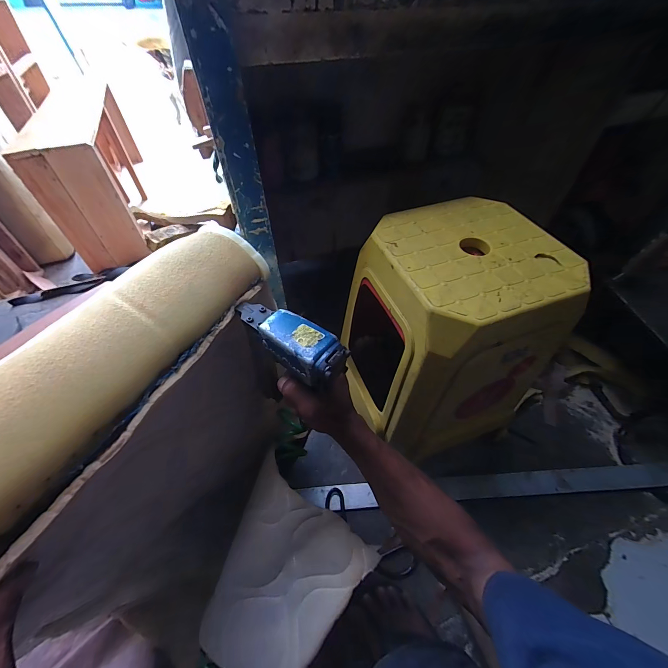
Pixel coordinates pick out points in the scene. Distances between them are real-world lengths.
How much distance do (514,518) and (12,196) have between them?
6.216ft

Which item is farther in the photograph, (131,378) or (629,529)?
(629,529)

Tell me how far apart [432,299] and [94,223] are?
4.317ft

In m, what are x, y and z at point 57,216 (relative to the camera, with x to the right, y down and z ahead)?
(-0.983, -0.416, 1.056)

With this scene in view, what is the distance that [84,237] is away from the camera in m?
1.120

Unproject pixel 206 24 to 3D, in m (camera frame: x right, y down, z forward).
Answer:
(-0.137, -0.333, 0.320)

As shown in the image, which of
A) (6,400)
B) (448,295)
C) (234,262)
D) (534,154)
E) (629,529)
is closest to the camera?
(6,400)

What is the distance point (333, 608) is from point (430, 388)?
1.055 ft

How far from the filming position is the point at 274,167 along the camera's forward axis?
77.3 cm

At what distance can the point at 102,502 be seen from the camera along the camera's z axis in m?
0.278

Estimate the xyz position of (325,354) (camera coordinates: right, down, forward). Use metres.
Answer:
(-0.009, 0.019, 0.287)

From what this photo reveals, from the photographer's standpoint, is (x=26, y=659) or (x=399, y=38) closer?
(x=399, y=38)

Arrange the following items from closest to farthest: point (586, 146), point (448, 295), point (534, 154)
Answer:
point (448, 295), point (586, 146), point (534, 154)

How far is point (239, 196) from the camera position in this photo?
0.459m

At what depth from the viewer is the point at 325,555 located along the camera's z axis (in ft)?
1.383

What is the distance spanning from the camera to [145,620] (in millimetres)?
501

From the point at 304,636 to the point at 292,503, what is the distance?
0.513 ft

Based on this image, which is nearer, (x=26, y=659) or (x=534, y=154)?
(x=26, y=659)

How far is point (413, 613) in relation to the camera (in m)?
0.518

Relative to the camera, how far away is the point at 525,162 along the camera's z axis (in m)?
0.791

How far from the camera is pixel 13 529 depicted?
218mm

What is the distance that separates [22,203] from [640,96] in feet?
6.194

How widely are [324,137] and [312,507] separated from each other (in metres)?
0.845
